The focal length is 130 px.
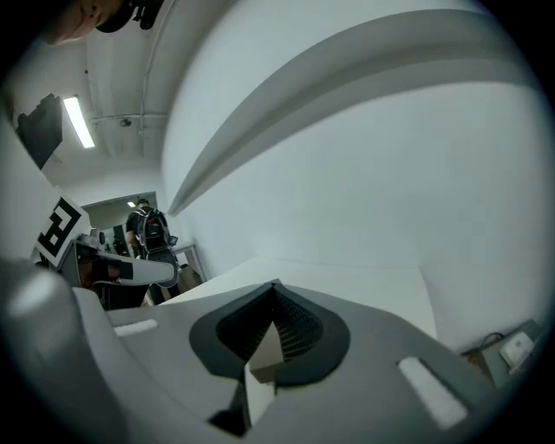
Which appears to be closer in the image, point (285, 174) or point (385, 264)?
point (385, 264)

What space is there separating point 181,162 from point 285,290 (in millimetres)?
1551

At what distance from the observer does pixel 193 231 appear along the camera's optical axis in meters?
1.793

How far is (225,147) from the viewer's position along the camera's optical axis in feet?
2.607

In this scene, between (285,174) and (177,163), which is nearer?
(285,174)

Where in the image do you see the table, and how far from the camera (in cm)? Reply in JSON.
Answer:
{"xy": [365, 291], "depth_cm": 30.6}

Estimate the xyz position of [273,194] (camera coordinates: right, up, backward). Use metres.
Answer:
(-0.011, 0.130, -0.654)

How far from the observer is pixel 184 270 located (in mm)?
2638

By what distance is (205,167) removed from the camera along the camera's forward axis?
3.394 ft

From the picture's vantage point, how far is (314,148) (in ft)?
1.548

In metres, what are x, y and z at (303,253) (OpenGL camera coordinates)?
(0.130, -0.159, -0.601)

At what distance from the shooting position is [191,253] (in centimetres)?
198.3

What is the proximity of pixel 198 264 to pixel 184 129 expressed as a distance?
6.321 ft

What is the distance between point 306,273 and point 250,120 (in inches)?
30.65

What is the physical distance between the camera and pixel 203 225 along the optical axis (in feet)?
4.730

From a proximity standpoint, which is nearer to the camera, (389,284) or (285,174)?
(389,284)

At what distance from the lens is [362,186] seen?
39.1 centimetres

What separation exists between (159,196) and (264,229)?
3.513 meters
